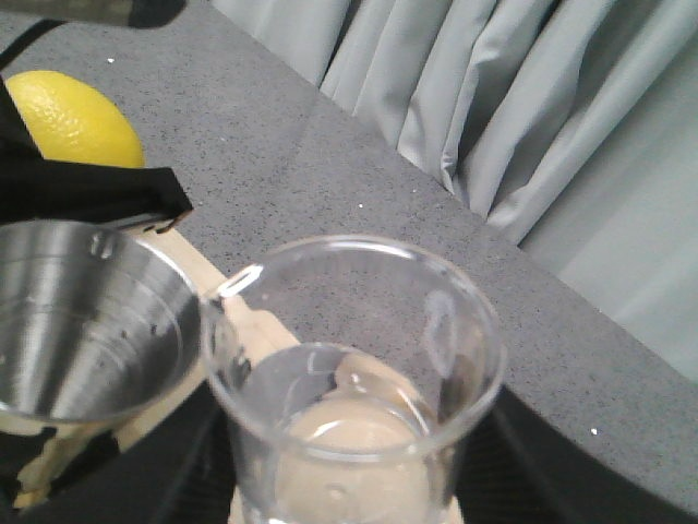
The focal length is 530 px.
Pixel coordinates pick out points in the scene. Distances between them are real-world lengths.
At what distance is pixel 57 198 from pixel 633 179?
1.625 ft

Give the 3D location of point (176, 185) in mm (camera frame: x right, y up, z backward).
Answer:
(-63, 23, -190)

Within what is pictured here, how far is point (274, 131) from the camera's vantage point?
0.505 metres

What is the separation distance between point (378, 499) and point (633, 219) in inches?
19.68

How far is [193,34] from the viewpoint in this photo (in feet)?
1.904

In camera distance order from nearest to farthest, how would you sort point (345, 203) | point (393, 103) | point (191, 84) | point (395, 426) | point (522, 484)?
point (522, 484) < point (395, 426) < point (345, 203) < point (191, 84) < point (393, 103)

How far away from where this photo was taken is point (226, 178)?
420mm

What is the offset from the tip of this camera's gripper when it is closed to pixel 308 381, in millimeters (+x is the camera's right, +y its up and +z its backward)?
(-12, -1, -16)

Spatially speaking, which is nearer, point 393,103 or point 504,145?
point 504,145

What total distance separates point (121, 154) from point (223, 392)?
225 millimetres

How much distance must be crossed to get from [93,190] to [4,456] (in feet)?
0.264

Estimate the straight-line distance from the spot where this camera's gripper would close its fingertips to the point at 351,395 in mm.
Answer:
19

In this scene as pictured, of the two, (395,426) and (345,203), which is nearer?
(395,426)

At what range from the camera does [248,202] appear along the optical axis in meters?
0.409

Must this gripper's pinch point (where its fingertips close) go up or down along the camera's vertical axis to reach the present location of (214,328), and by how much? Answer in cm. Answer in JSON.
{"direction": "up", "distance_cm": 1.7}

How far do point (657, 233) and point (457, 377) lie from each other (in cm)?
46.4

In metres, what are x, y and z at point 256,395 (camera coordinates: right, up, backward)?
(-0.021, -0.032, -0.118)

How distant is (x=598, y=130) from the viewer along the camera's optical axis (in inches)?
18.30

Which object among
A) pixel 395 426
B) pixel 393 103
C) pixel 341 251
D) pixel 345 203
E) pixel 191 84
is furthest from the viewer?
pixel 393 103

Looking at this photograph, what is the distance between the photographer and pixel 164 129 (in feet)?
1.413

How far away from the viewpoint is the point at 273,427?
79 mm

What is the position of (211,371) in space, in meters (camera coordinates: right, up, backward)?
(-0.025, -0.021, -0.094)

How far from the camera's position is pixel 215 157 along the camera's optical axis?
1.421 feet

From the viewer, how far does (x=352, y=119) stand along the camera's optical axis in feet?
1.960

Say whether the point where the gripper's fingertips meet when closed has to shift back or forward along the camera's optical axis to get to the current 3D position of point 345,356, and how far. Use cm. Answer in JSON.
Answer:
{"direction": "forward", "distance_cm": 2.2}

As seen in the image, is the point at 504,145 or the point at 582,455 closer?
the point at 582,455

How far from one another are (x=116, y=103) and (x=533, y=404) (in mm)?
387
